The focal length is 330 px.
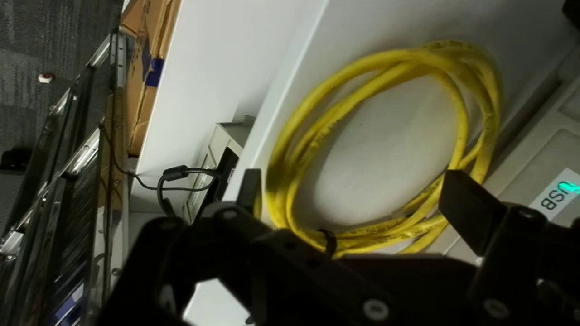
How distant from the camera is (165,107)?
460 mm

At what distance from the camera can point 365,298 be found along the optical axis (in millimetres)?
69

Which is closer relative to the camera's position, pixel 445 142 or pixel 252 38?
pixel 445 142

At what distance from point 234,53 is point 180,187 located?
0.203 metres

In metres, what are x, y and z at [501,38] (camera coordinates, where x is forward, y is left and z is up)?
(0.181, -0.114, 0.069)

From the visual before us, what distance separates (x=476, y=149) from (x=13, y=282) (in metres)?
0.715

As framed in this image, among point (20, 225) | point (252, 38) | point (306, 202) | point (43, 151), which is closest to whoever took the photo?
point (306, 202)

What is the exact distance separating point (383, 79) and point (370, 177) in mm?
66

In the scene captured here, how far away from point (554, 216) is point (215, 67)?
1.321 ft

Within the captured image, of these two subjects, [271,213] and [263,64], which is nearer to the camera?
[271,213]

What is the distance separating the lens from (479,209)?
0.130 meters

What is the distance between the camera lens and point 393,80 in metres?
0.154

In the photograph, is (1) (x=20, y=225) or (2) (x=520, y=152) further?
(1) (x=20, y=225)

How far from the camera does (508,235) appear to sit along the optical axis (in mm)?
97

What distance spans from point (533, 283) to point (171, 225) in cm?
9.7

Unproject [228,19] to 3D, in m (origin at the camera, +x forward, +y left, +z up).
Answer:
(0.423, 0.080, 0.185)

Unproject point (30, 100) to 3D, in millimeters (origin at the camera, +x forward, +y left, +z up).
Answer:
(1319, 1033, 255)

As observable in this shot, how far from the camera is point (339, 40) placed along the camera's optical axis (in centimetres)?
14.6

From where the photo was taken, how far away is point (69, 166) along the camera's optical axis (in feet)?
2.240

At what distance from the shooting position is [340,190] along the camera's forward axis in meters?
0.194

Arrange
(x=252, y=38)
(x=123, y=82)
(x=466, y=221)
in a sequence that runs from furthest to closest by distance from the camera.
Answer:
(x=123, y=82), (x=252, y=38), (x=466, y=221)

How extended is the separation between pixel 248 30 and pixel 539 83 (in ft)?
1.100

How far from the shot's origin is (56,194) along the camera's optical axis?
2.146 feet
